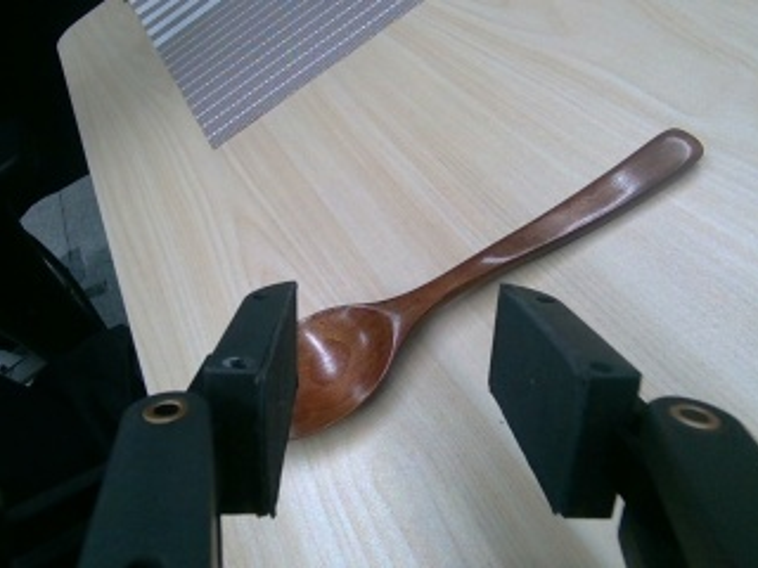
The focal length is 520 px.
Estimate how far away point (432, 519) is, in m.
0.149
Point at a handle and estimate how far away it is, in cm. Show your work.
Position in the image: (669, 155)
Edges: (403, 319), (696, 139)
Apparent size = √((696 - 403)² + (319 - 139)²) = 344 px
Physical size ≈ 11.3 cm
Distance = focal length × physical size / apparent size = 520 × 11.3 / 344 = 17.1 cm
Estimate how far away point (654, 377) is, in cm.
14.5
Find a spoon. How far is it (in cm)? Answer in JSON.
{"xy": [351, 337], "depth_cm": 17.4}
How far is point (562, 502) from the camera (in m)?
0.073
